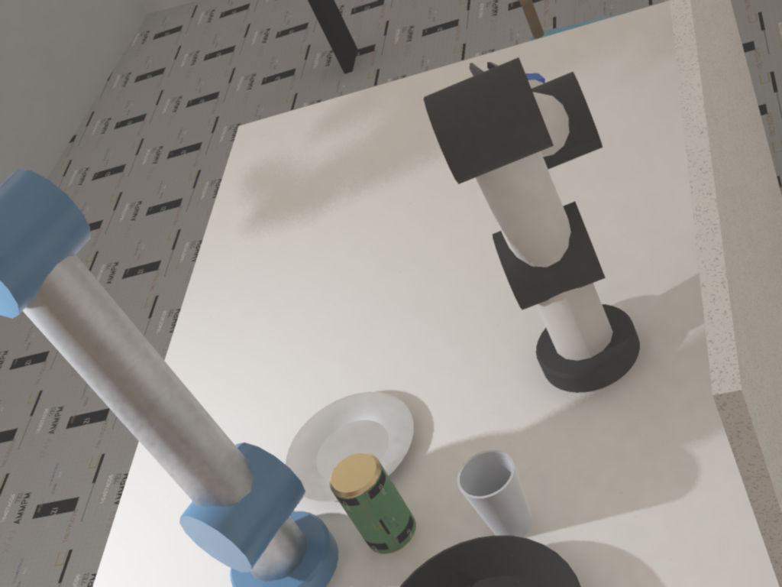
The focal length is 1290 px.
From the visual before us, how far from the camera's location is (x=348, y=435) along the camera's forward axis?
1.747 meters

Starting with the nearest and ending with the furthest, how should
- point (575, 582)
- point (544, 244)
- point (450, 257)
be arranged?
point (575, 582)
point (544, 244)
point (450, 257)

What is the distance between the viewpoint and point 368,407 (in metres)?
1.762

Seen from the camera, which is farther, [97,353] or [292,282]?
[292,282]

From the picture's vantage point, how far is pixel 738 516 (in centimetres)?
141.8

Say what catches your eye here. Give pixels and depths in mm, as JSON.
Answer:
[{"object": "can", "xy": [373, 503], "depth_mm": 1511}]

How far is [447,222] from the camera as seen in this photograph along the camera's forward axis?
2.014 m

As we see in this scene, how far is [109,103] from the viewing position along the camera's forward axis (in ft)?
16.158

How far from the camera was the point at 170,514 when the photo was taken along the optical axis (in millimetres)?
1777

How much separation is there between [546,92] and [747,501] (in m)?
0.529

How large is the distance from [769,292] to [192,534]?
0.722 metres

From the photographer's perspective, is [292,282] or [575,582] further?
[292,282]

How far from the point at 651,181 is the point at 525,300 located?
0.441 metres

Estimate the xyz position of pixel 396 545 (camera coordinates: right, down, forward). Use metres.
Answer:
(0.007, 0.304, 1.561)

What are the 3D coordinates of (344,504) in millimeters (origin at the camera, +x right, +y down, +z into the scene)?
(-55, 247, 1518)

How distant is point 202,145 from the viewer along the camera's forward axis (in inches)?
173.20

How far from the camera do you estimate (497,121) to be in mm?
1315

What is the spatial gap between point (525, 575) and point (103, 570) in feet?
2.016
